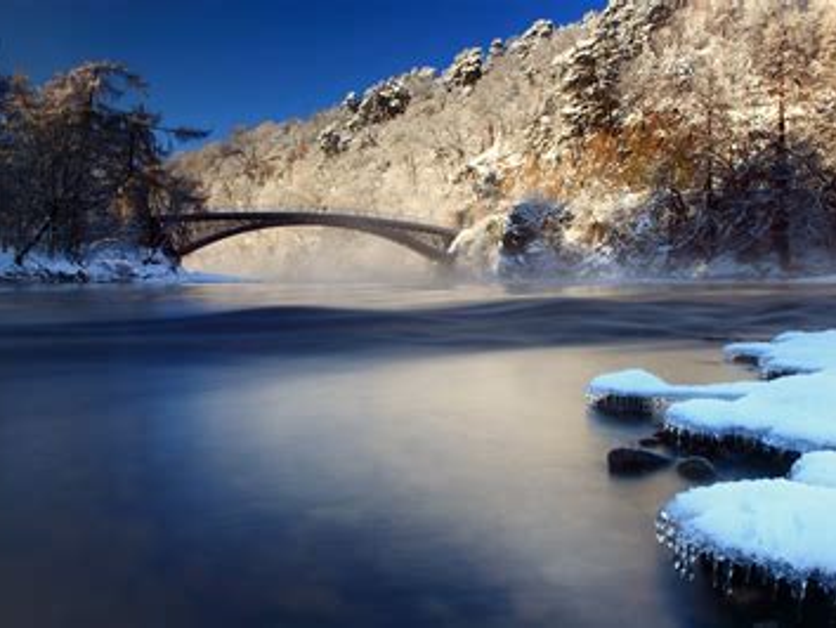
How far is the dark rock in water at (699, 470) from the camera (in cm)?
619.5
